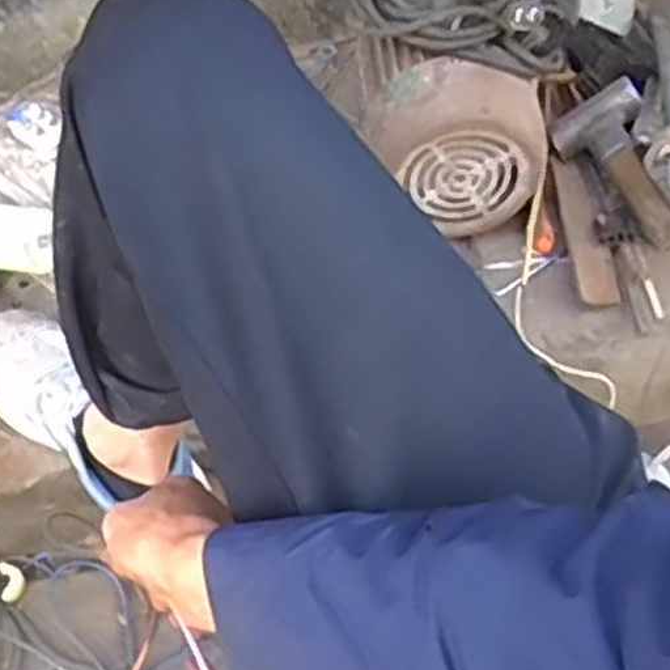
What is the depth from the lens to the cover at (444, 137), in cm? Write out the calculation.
Opposite edges: (362, 132), (546, 132)
Real size across the view ≈ 17.3 cm
Apparent size = 546 - 362 = 184 px
Focal length ≈ 970 px
Distance from the camera = focal length * real size / apparent size = 970 * 17.3 / 184 = 91.2 cm
